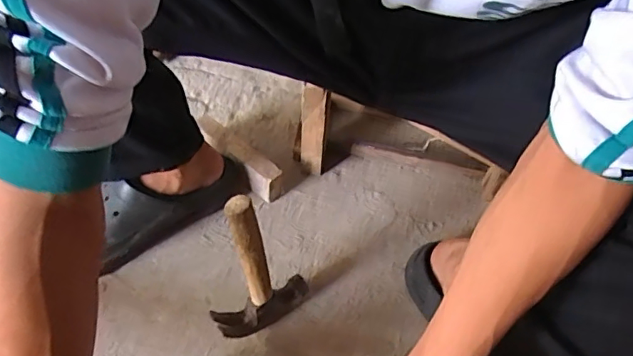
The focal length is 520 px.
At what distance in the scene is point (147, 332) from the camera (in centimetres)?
66.0

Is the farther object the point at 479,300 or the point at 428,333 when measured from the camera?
the point at 428,333

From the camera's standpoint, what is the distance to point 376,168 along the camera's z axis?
839mm

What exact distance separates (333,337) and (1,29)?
1.736 feet

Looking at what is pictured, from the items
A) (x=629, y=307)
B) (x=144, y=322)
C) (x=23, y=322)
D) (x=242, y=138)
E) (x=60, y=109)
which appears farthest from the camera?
(x=242, y=138)

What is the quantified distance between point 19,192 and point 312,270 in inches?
17.99

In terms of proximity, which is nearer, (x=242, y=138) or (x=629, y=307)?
(x=629, y=307)

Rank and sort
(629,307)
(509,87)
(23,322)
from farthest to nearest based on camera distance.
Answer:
(509,87) > (629,307) > (23,322)

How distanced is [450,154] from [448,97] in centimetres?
33.5

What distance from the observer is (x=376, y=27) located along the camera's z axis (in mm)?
478

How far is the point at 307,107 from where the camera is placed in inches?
27.40

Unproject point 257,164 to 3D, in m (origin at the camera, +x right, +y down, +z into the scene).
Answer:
(-0.086, -0.020, 0.763)

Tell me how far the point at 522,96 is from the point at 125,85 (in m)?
0.339

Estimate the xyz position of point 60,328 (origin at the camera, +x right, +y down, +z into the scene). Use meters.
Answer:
(-0.177, 0.104, 0.359)

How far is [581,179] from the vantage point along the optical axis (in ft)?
1.181

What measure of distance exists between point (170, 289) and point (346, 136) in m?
0.373

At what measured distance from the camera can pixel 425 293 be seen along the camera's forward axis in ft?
2.118

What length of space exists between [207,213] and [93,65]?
1.623 feet

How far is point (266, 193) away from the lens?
768 millimetres

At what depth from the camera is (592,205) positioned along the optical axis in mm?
359

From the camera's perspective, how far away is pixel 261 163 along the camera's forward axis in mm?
765

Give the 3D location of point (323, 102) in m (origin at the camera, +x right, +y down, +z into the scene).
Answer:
(0.010, -0.100, 0.690)

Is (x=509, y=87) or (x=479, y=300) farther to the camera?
(x=509, y=87)
